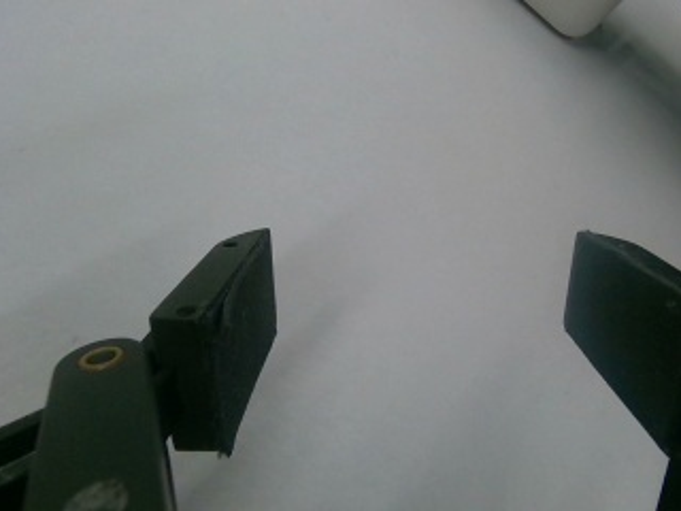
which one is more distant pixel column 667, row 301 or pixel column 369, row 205 Pixel column 369, row 205.
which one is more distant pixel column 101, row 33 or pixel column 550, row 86 Pixel column 550, row 86.
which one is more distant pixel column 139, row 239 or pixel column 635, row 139 Pixel column 635, row 139.
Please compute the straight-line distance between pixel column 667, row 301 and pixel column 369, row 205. 12.7 centimeters.
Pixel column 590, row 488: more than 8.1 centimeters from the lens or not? Yes.
